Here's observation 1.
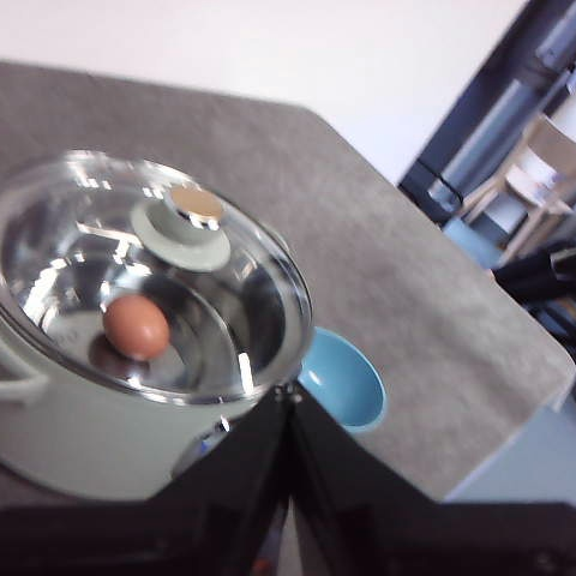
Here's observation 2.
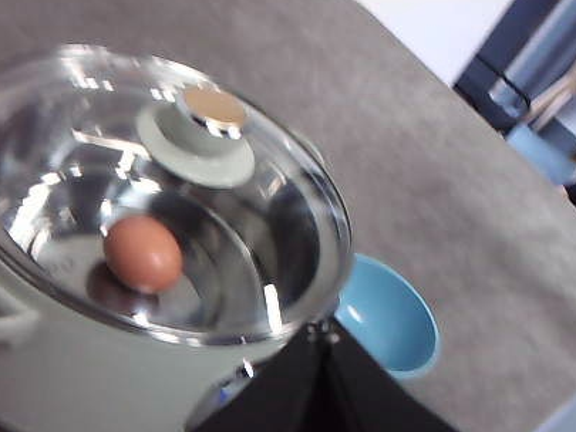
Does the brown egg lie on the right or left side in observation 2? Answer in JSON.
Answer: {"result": "left"}
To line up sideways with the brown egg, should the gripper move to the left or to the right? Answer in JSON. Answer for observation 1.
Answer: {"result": "left"}
